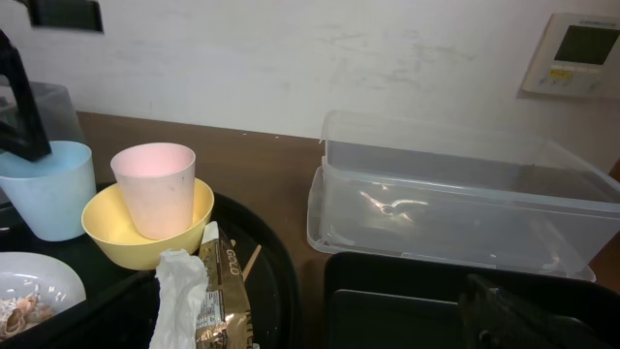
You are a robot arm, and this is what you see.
Q1. To extend this photo's scene beyond the pink cup seen at <153, 166>, continuing away from the gripper, should I add canvas on the right or left edge?
A1. left

Q2. Would packing the pink cup seen at <153, 166> away shrink the tally of items right of the gripper in the camera's view?
A2. no

